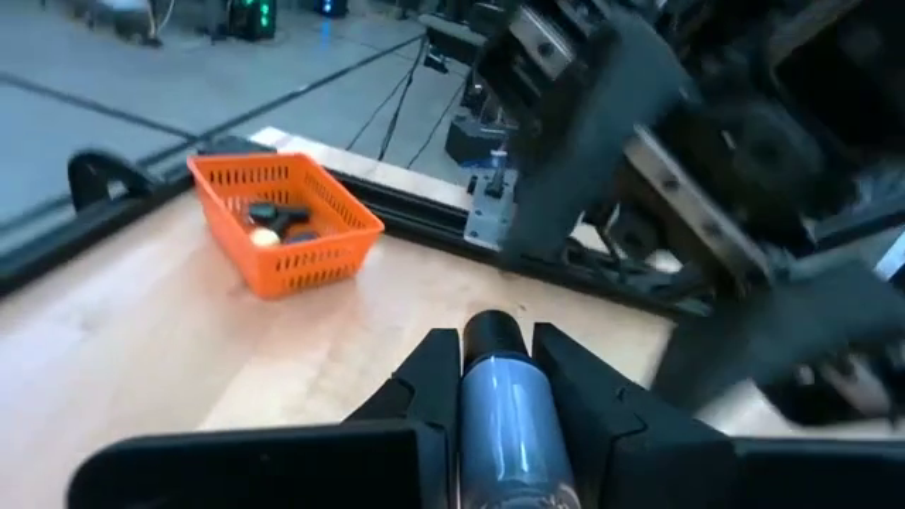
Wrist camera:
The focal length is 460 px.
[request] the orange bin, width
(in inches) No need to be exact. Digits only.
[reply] 5
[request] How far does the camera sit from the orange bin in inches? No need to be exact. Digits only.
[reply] 18
